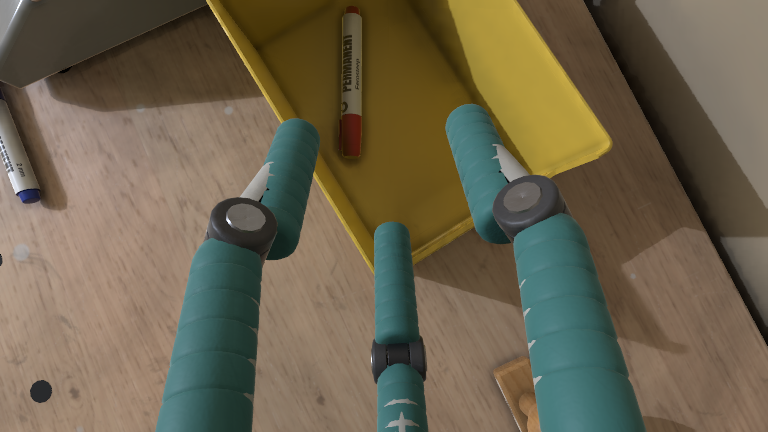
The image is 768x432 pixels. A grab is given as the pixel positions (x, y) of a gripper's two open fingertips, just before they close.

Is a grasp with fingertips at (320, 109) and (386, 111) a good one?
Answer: Yes

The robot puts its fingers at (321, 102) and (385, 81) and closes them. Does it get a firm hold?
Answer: Yes

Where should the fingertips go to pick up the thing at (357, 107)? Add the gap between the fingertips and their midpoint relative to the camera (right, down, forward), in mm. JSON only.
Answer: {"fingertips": [[331, 85], [375, 85]], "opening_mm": 38, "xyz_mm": [-26, -112, 347]}

